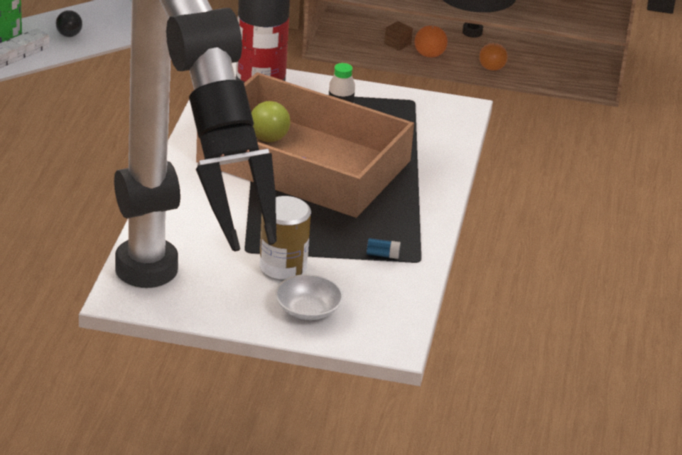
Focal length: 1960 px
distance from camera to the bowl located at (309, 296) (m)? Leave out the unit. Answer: 2.98
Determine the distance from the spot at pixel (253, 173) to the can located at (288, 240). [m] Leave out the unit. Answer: 0.43
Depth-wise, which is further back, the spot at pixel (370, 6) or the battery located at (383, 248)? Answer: spot at pixel (370, 6)
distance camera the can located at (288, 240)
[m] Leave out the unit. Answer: 2.96
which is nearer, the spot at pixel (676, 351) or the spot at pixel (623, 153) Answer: spot at pixel (676, 351)
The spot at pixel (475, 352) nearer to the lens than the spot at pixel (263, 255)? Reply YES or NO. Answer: NO.
